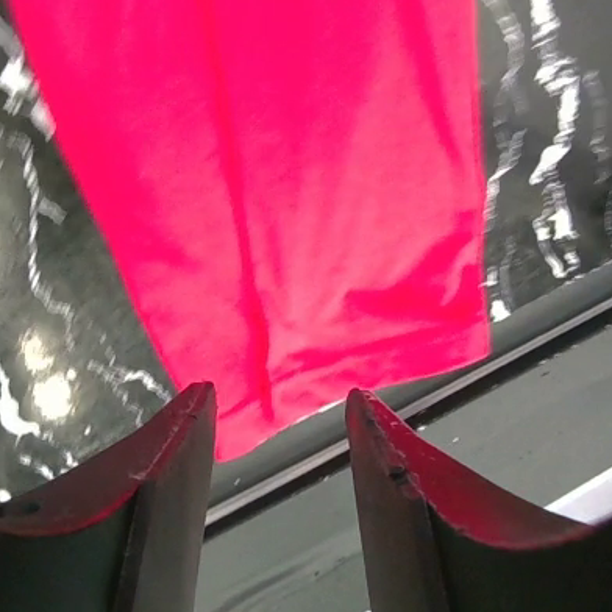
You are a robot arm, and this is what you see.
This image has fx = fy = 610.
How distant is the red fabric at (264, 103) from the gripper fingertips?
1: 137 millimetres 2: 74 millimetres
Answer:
1
